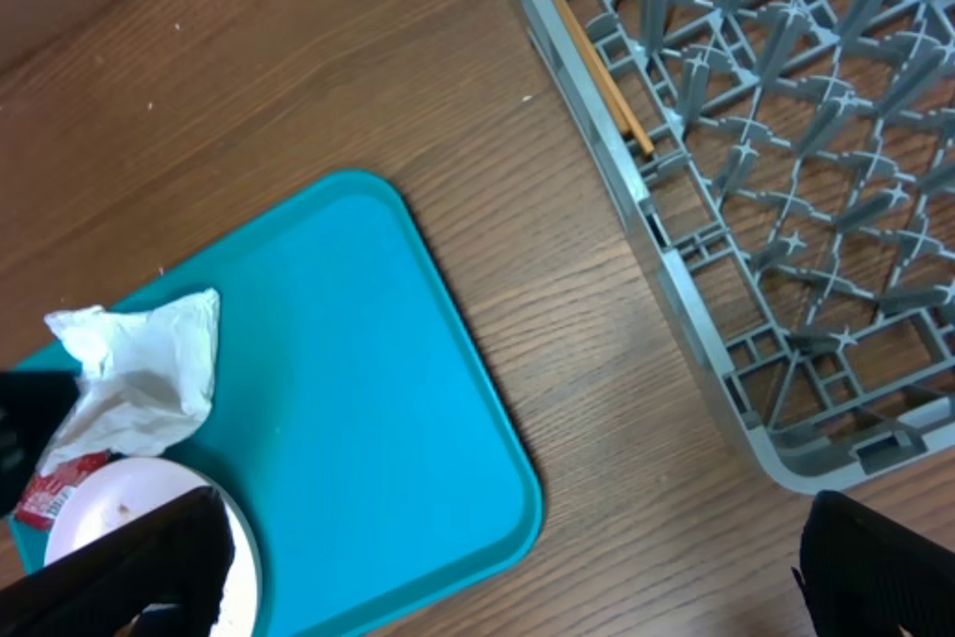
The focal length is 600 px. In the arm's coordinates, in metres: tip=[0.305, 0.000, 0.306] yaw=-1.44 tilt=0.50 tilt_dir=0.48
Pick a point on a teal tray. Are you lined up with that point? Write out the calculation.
Teal tray: pixel (357, 444)
Spot straight below the gripper: (603, 372)
Offset right in the image ~ -0.179 m
Offset up in the image ~ -0.055 m
Image right, in the arm's axes = (cos(yaw), sin(yaw)) = (cos(-1.44), sin(-1.44)) = (0.130, -0.991)
Image up, in the arm's axes = (-sin(yaw), cos(yaw)) = (0.991, 0.130)
Move = offset right * image right + offset up * image up = -0.179 * (0.130, -0.991) + (-0.055) * (0.991, 0.130) = (-0.078, 0.170) m
Goal = tip + move = (0.305, 0.000) + (-0.078, 0.170) = (0.227, 0.170) m
Length of the move = sqrt((-0.078)**2 + 0.170**2) = 0.187 m
Lined up (within 0.02 m)? 0.187 >= 0.02, so no
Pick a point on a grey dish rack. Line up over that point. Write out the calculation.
Grey dish rack: pixel (878, 276)
Spot straight below the gripper: (603, 372)
Offset right in the image ~ 0.168 m
Offset up in the image ~ 0.063 m
Image right, in the arm's axes = (cos(yaw), sin(yaw)) = (cos(-1.44), sin(-1.44)) = (0.130, -0.991)
Image up, in the arm's axes = (-sin(yaw), cos(yaw)) = (0.991, 0.130)
Move = offset right * image right + offset up * image up = 0.168 * (0.130, -0.991) + 0.063 * (0.991, 0.130) = (0.084, -0.158) m
Goal = tip + move = (0.305, 0.000) + (0.084, -0.158) = (0.389, -0.158) m
Length of the move = sqrt(0.084**2 + (-0.158)**2) = 0.179 m
Lined up before moving (within 0.02 m)? 0.179 >= 0.02, so no
